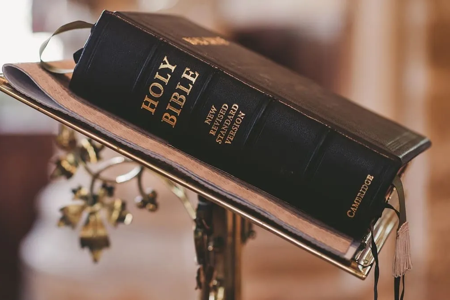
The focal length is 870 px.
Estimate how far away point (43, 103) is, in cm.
77.7
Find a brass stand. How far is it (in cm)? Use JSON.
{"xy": [218, 250], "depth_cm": 89.2}
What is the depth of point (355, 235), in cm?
75.5
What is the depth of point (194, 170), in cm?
75.5
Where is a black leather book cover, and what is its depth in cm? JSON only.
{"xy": [245, 115], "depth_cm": 76.5}
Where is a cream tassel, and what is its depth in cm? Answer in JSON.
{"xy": [402, 251], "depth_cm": 76.2}
